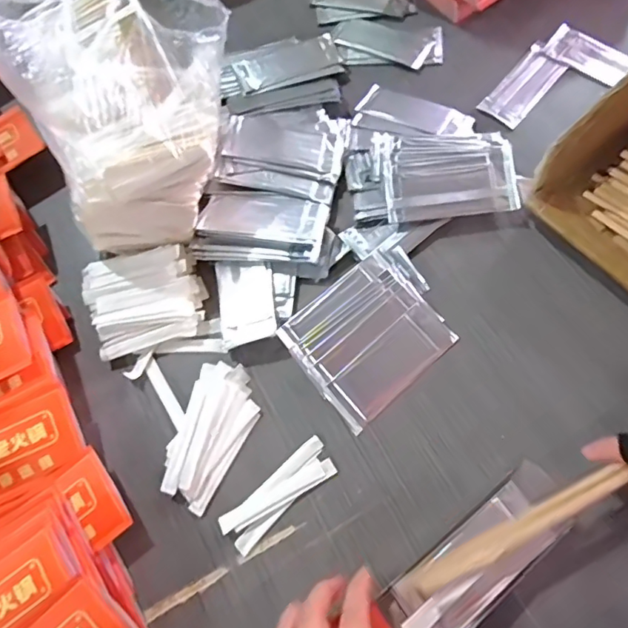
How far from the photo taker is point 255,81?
563mm

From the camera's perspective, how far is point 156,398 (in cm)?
47.6

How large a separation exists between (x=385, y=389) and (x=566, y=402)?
153 millimetres

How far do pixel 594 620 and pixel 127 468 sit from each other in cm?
37.8

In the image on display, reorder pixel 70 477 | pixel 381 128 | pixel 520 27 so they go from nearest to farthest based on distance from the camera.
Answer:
pixel 70 477 → pixel 381 128 → pixel 520 27

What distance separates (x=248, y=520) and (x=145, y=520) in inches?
3.47

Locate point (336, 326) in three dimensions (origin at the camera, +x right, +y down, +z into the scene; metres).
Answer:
(0.021, 0.009, 0.467)

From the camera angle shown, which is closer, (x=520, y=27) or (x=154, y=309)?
(x=154, y=309)

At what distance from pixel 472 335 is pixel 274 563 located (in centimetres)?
25.0

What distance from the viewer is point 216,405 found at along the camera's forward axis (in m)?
0.457

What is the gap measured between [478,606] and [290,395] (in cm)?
21.1

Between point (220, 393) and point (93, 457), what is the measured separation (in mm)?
112

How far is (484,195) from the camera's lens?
479mm

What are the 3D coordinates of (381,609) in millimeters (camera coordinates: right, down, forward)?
(49, 208, 383)

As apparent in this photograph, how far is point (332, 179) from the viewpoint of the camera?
510 mm

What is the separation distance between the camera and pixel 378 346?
458 millimetres

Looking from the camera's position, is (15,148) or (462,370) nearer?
(462,370)

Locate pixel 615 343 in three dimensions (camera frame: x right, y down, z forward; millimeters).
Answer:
(265, 24, 446)

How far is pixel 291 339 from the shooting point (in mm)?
464

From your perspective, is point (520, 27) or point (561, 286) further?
point (520, 27)

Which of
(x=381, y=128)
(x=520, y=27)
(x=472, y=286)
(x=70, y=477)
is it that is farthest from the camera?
(x=520, y=27)

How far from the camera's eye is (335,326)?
46.7 cm

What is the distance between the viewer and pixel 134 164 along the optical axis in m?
0.421
